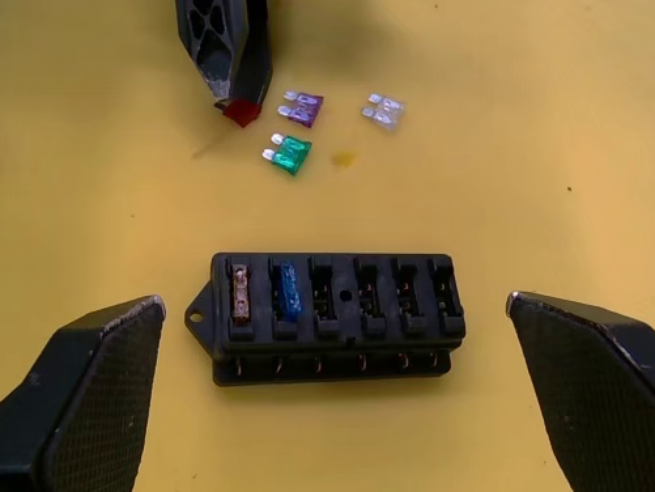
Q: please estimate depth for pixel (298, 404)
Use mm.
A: Roughly 189 mm from the viewpoint.
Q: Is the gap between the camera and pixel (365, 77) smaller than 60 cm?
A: yes
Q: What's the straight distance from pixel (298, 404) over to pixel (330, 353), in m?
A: I get 0.027 m.
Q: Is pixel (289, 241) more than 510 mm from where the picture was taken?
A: no
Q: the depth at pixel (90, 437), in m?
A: I'd estimate 0.064 m.
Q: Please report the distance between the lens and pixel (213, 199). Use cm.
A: I'd estimate 21.7 cm.
